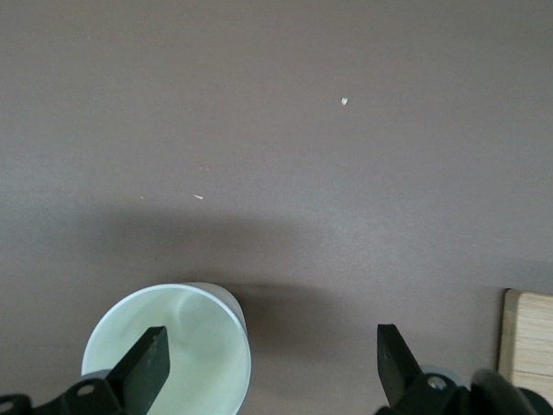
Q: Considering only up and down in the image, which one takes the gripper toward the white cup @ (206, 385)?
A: down
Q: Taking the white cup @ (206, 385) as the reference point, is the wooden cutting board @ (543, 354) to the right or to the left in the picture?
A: right
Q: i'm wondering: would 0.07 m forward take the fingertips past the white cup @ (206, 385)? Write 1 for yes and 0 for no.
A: 1
